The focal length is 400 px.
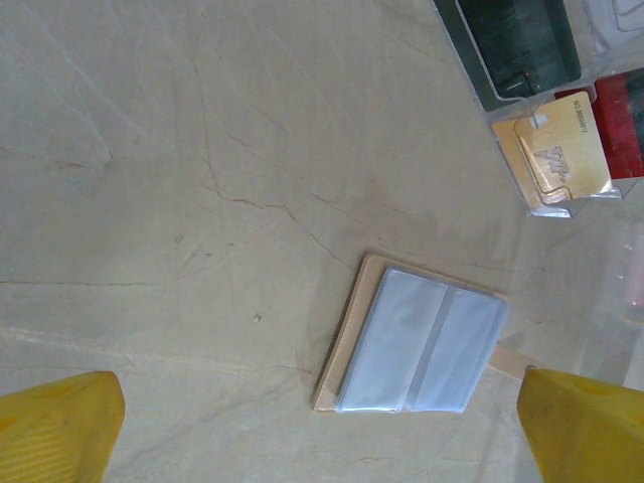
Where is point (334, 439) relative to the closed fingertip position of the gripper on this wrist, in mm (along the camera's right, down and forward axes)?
(11, 97, 171)

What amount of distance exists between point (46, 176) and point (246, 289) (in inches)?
3.90

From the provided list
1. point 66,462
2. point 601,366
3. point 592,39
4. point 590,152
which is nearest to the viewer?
point 66,462

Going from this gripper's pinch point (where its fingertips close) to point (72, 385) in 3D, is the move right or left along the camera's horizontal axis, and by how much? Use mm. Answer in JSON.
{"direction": "left", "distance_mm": 51}

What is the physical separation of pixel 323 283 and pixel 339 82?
10.9 centimetres

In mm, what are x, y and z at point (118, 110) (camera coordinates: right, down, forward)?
(-79, -53, 156)

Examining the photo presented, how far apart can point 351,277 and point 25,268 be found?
0.16m

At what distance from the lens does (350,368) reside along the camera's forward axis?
0.833 feet

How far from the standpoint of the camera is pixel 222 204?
18.7cm

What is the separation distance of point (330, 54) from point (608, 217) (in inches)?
13.48

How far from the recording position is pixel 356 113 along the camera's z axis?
21.1 cm

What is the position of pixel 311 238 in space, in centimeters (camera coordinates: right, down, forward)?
(-0.3, -0.2, 21.6)

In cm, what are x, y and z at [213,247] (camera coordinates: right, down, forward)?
(-4.9, 0.2, 18.9)

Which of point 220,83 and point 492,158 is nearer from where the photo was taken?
point 220,83

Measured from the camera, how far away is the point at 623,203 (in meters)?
0.39

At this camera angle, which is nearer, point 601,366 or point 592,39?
point 592,39

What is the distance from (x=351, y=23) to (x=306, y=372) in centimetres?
19.4

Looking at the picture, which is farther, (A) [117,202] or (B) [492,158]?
(B) [492,158]

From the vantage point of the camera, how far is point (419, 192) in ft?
0.81

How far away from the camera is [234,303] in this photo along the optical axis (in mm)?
202

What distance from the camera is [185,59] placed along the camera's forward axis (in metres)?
0.16

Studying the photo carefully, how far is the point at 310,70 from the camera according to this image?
0.630 ft

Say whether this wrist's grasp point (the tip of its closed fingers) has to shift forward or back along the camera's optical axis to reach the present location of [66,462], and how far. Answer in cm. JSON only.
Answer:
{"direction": "back", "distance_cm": 1.9}

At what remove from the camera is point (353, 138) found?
0.21 metres

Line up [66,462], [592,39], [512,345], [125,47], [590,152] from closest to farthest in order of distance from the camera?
[66,462] < [125,47] < [592,39] < [590,152] < [512,345]

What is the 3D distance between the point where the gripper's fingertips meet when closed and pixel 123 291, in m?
0.12

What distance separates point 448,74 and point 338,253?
0.13 meters
